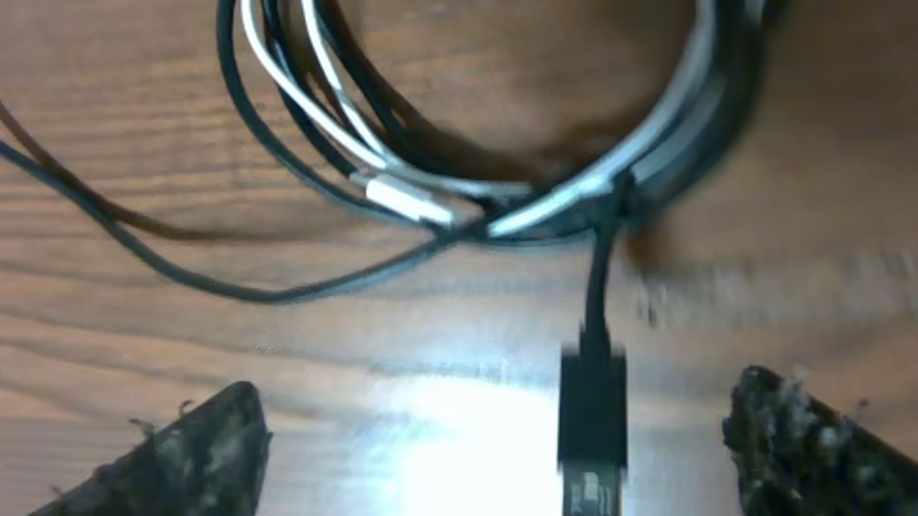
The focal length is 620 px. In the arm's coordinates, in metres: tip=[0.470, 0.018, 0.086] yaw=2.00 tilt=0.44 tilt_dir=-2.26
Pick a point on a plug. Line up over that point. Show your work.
Plug: pixel (607, 452)
Where the gripper would land: (545, 320)
Error right in the image ≈ 0.019 m
Error up in the image ≈ -0.016 m
Image right, in the arm's axes = (cos(yaw), sin(yaw)) = (cos(2.00), sin(2.00)) = (-0.416, 0.909)
Image up, in the arm's axes = (-sin(yaw), cos(yaw)) = (-0.909, -0.416)
Move = error right × image right + error up × image up = 0.019 × (-0.416, 0.909) + (-0.016) × (-0.909, -0.416) = (0.007, 0.024) m
Target = tip + move = (0.470, 0.018) + (0.007, 0.024) = (0.477, 0.042) m
Distance to move = √(0.007² + 0.024²) = 0.025 m
Lined up to begin with (within 0.02 m)? 0.025 ≥ 0.02, so no
